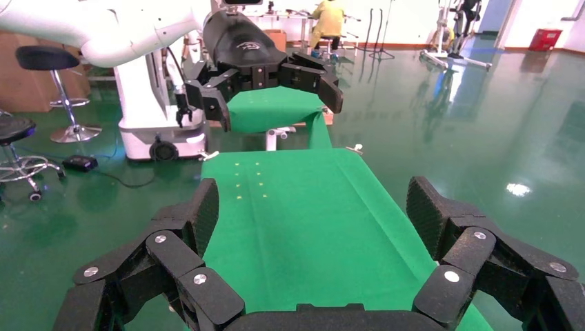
| the surface at [232, 218] depth | 31 in. |
| 3D dist the surface at [232, 218] to the surface at [384, 290] | 16 in. |
| the surface at [76, 149] distance to camera | 88 in. |
| closer to viewer the surface at [106, 230] vs the surface at [266, 198] | The surface at [266, 198]. |
